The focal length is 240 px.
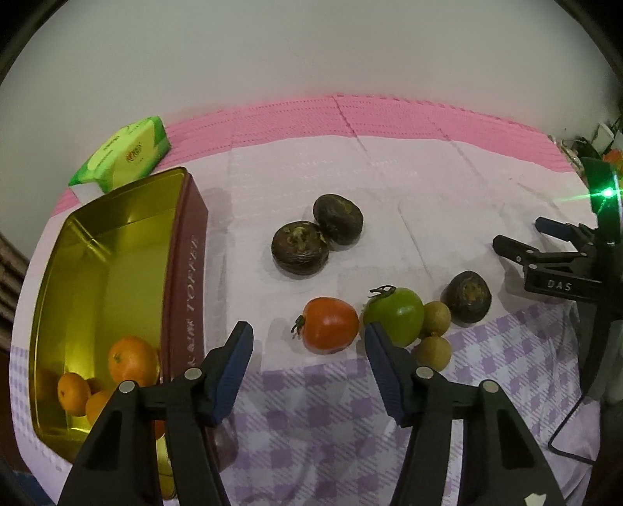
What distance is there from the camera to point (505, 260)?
17.1cm

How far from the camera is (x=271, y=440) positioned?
115 millimetres

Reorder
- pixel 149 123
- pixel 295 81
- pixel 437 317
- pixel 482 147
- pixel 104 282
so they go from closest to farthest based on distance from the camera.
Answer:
pixel 437 317, pixel 104 282, pixel 149 123, pixel 482 147, pixel 295 81

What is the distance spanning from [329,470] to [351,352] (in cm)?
7.9

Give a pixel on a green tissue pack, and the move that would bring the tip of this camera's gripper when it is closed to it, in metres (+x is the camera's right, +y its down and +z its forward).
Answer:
(125, 154), offset (-0.220, -0.167, 0.069)

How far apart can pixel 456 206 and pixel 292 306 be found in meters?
0.18

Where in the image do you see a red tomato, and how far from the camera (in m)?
[330, 325], 0.127 m

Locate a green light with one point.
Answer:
(606, 193)

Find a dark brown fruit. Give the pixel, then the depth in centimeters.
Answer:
(468, 297), 13.6 centimeters

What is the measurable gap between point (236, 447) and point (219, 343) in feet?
0.23

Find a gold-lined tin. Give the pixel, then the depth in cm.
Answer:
[183,273], 13.7 cm

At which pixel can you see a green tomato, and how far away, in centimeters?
(395,321), 12.2 centimeters

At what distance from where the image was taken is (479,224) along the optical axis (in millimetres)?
192

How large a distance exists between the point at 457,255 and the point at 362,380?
0.13 meters

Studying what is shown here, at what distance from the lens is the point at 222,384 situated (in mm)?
75

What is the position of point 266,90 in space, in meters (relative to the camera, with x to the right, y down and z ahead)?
(-0.072, -0.288, 0.317)

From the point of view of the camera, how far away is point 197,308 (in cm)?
15.0

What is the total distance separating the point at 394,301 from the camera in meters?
0.13

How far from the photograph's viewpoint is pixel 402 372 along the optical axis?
76mm

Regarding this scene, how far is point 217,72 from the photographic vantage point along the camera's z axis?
0.27m

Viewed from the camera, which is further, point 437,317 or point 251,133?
point 251,133

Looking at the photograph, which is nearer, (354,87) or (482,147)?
(482,147)

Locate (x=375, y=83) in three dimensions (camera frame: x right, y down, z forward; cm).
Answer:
(11.3, -31.5, 31.8)
